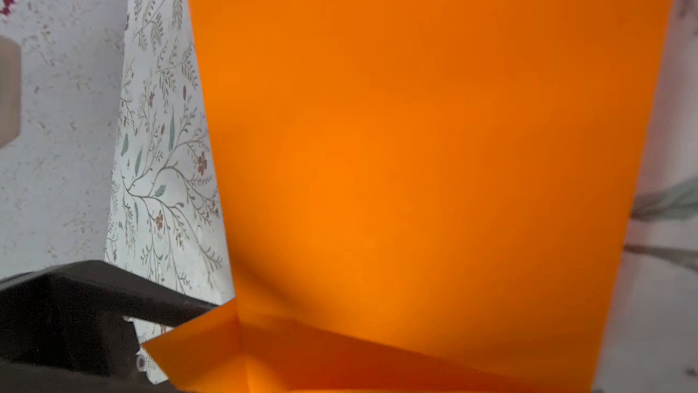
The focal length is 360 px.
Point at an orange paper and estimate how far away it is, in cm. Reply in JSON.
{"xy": [430, 77], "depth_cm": 7.2}
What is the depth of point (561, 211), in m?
0.071
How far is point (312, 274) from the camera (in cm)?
9.6
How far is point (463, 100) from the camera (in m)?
0.071
